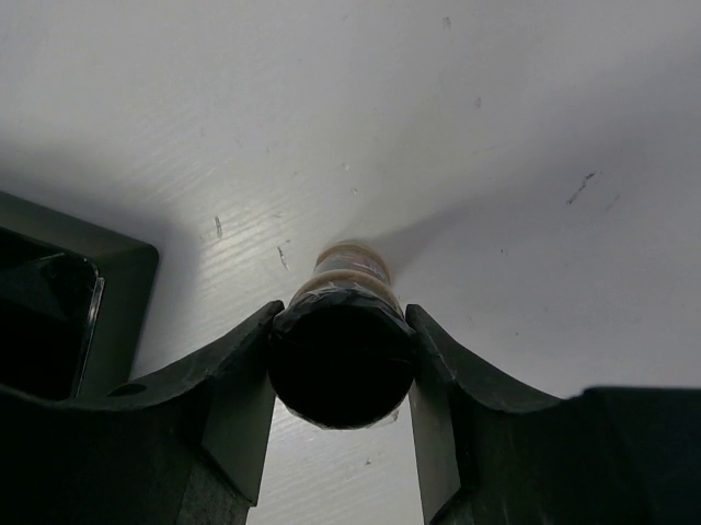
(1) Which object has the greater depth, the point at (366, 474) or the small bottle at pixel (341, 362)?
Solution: The point at (366, 474).
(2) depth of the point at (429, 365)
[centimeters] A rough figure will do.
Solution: 9 cm.
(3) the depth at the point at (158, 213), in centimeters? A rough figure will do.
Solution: 22 cm.
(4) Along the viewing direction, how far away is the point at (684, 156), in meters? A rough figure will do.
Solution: 0.20 m.
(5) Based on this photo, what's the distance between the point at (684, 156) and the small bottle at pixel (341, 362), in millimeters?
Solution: 195 mm.
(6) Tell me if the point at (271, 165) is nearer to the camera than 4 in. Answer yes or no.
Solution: No.
